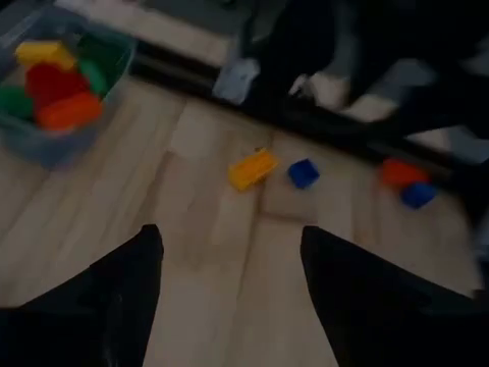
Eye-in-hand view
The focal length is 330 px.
Input: Measure the width of the small blue brick near (302, 171) from the image. Reply in plain English.
Output: Looks like 3.9 cm.
